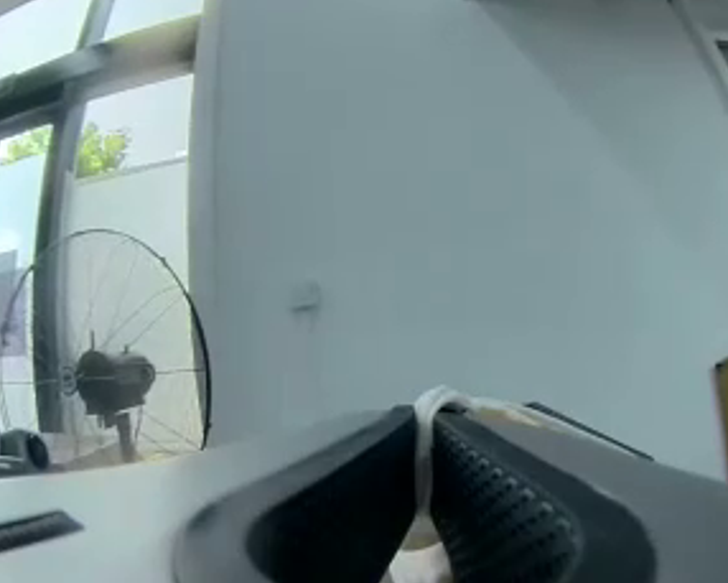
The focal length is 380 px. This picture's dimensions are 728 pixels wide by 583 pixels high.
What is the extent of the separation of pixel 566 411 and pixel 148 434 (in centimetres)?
121.6

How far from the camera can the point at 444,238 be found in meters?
1.17

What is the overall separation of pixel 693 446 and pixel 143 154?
254.9 centimetres

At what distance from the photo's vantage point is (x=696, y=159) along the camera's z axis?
1115 mm

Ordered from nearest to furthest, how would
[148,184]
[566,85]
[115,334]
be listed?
1. [115,334]
2. [566,85]
3. [148,184]

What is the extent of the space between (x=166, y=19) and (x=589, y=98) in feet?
7.10

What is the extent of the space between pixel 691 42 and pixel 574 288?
143.1 centimetres

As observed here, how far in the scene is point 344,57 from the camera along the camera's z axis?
1.26 meters

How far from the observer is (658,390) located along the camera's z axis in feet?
3.50

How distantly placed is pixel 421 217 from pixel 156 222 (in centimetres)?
116.0

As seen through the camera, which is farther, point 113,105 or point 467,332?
point 113,105

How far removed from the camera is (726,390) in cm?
101.1

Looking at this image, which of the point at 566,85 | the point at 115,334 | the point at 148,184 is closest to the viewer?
the point at 115,334

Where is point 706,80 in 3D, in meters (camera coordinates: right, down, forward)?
(1.530, -0.904, 1.135)

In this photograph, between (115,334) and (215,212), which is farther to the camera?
(215,212)

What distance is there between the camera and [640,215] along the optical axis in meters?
1.12

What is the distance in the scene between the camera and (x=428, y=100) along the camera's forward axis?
1.22 metres

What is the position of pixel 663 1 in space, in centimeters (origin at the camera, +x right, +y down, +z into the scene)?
(144.4, -138.9, 118.2)

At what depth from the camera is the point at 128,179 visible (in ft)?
5.40

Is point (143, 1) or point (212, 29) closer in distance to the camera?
point (212, 29)

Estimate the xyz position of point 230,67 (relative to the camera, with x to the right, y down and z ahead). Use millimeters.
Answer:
(-538, -823, 1294)

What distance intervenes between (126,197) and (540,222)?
69.03 inches

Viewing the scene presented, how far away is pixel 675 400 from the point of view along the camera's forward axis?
1.06 metres
